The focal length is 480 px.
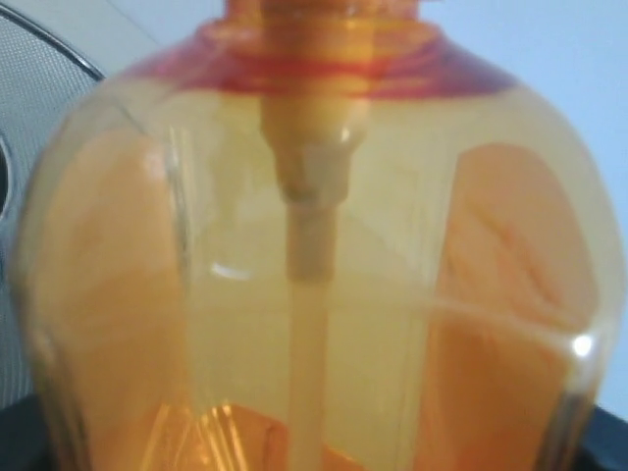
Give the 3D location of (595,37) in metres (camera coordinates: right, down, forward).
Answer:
(0.219, -0.138, 0.379)

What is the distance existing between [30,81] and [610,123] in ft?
1.362

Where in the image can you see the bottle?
(314, 294)

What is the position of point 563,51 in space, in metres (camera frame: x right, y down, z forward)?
(0.200, -0.130, 0.389)

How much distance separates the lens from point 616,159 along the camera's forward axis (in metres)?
0.408

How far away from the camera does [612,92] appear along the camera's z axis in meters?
0.390

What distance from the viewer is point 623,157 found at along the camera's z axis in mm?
407

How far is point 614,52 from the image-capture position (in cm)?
37.9

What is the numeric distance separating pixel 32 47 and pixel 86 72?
0.087 ft

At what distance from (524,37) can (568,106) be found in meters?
0.067

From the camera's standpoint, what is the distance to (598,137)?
1.326 feet

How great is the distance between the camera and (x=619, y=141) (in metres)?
0.403

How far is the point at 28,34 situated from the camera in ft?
0.793

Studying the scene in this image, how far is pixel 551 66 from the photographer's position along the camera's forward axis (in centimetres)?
39.5
